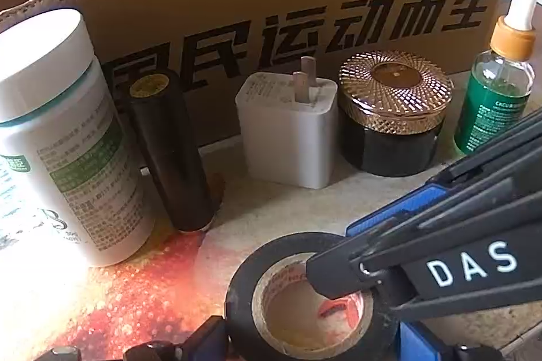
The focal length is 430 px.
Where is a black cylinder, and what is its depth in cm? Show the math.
Pixel: (170, 153)
Edge pixels: (145, 161), (196, 144)
Size in pixels = √((196 - 145)² + (161 - 144)²) = 54 px
Actual size ≈ 2.2 cm
Depth = focal length × actual size / size in pixels = 430 × 2.2 / 54 = 17.5 cm
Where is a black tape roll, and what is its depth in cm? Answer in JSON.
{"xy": [309, 309], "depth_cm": 16.0}
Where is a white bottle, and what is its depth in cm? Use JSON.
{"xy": [60, 130], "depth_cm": 12.9}
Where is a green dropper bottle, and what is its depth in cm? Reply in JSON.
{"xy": [497, 96], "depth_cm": 19.3}
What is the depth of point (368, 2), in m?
0.208
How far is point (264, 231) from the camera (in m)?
0.202
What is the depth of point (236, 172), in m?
0.226
